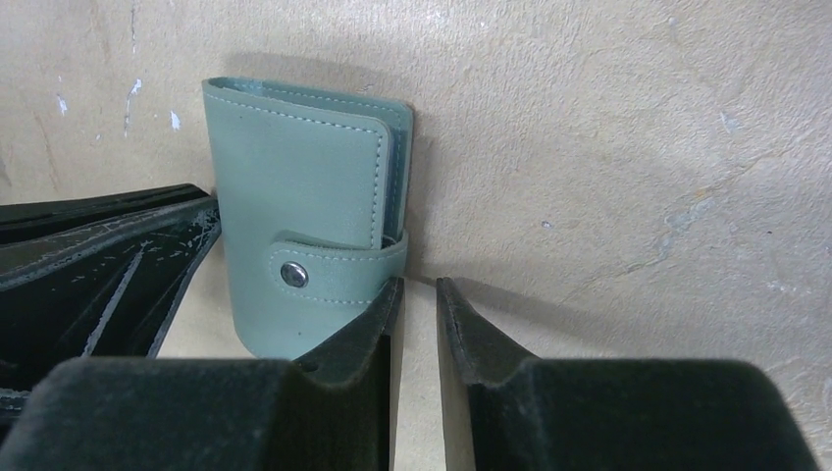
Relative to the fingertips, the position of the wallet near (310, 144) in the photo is higher.
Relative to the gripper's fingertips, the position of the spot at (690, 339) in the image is lower.
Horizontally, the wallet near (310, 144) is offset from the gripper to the left.
